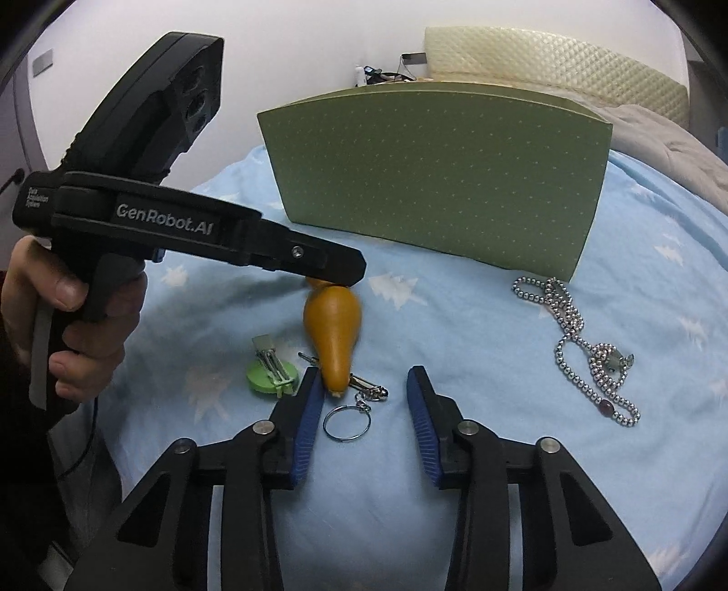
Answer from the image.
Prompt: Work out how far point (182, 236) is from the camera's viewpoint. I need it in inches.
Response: Around 2.7 inches

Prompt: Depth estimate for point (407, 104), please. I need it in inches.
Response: Around 5.0 inches

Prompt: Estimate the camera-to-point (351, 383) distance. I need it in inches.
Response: Around 4.7 inches

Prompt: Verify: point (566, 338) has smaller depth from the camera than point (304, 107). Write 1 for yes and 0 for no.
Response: 1

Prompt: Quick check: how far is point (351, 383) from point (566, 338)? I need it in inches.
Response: Around 4.4 inches

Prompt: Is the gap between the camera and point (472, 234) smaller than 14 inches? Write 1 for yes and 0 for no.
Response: 1

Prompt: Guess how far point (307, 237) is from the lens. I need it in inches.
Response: Around 4.8 inches

